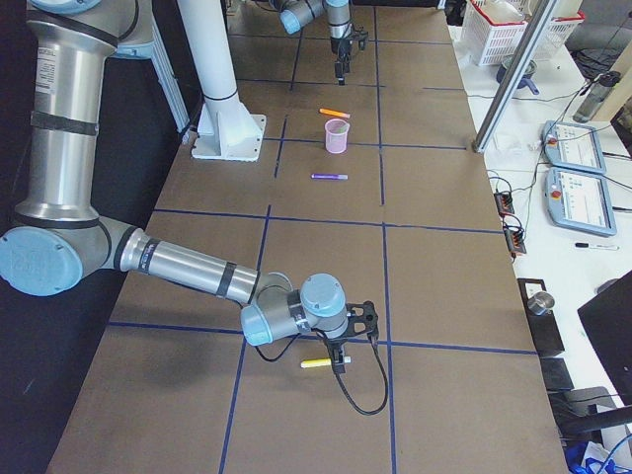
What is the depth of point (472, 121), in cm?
155.3
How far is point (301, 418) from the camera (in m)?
0.899
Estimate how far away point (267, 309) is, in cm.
65.8
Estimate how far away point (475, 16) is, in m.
1.916
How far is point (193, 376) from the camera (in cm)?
95.6
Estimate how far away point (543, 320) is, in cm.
108.3
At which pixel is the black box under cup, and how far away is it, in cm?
(544, 329), 106.7 cm
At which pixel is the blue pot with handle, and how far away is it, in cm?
(527, 80), 177.0 cm
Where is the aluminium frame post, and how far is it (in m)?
(538, 16), 1.028 m
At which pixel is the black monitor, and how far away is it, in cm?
(606, 318), 91.0 cm
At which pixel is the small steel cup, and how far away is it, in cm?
(540, 302), 108.0 cm
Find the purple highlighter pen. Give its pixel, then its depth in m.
(315, 175), 1.365 m
